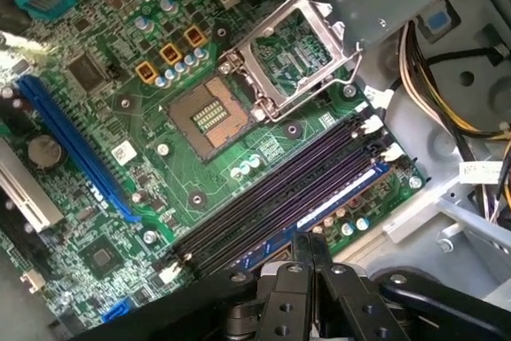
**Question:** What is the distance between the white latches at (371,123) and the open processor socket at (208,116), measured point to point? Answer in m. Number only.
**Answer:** 0.099

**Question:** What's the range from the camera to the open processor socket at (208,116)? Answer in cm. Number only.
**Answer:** 21.9

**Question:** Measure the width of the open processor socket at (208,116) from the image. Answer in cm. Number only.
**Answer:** 3.8

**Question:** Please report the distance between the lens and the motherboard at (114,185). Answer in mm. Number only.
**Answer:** 214

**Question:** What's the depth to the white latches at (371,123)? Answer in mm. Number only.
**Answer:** 203

